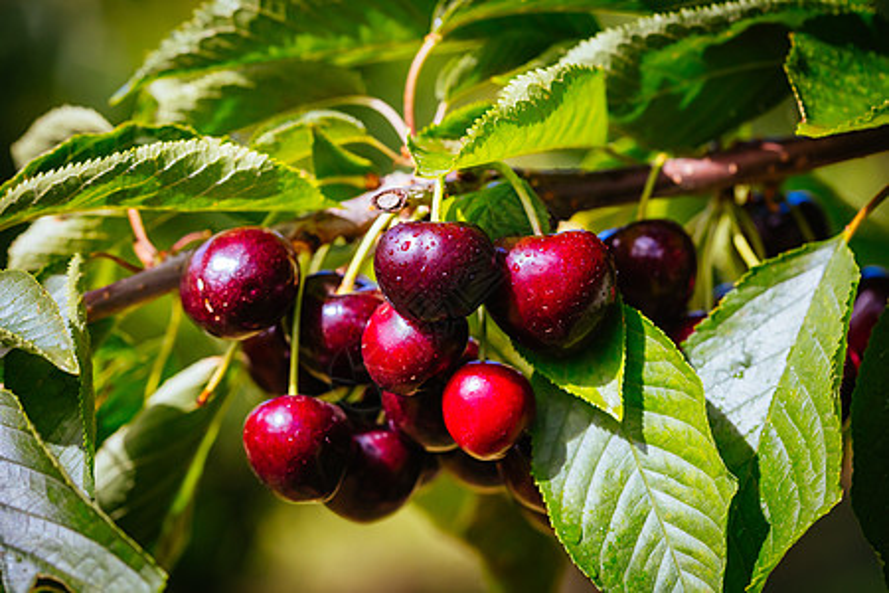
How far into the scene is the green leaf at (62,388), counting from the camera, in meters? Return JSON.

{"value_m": 0.262}

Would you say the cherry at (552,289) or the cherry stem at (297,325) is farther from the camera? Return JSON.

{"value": "cherry stem"}

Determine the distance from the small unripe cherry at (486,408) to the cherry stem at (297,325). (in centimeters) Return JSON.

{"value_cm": 5.5}

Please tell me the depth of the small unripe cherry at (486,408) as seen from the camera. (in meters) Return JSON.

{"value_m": 0.256}

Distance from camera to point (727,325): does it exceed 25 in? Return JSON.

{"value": false}

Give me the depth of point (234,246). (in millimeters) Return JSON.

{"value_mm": 276}

